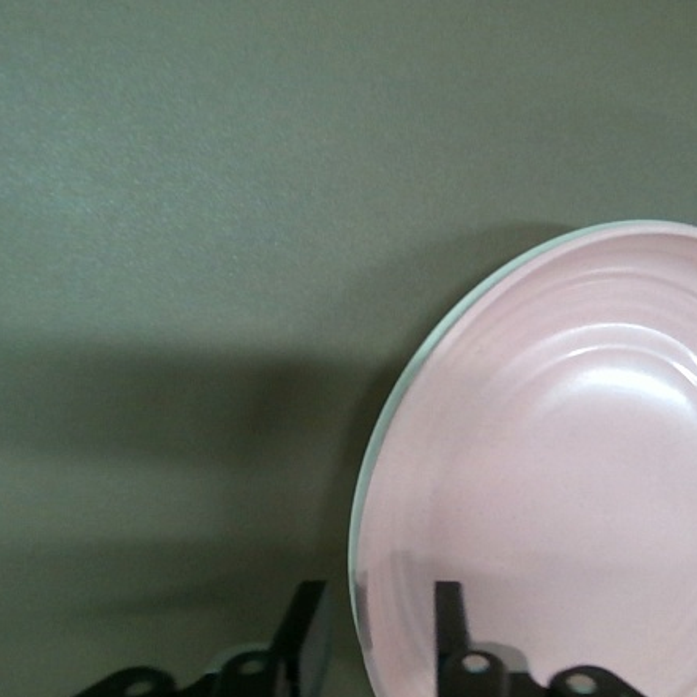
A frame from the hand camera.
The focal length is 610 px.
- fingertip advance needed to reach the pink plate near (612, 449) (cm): 5.6
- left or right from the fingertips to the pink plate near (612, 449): right
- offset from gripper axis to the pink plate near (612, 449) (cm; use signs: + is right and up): (7.9, 3.5)
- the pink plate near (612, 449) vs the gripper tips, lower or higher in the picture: higher
